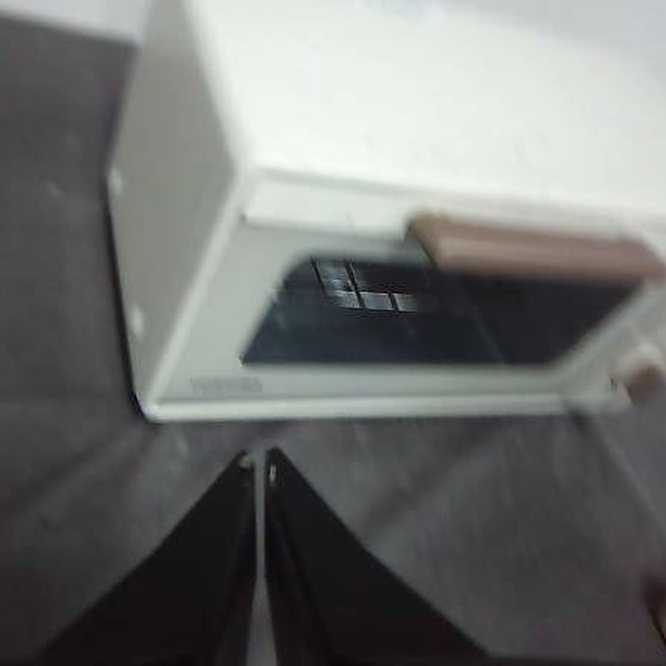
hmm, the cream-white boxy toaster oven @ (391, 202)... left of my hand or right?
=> Right.
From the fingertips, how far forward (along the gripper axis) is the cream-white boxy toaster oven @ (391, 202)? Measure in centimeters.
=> Approximately 16.1 cm.
